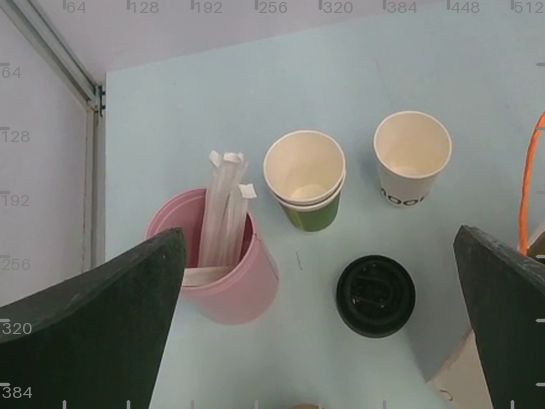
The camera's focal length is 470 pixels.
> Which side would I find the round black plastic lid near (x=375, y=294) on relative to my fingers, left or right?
I'd say right.
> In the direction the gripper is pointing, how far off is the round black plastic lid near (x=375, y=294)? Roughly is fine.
Approx. 15 centimetres.
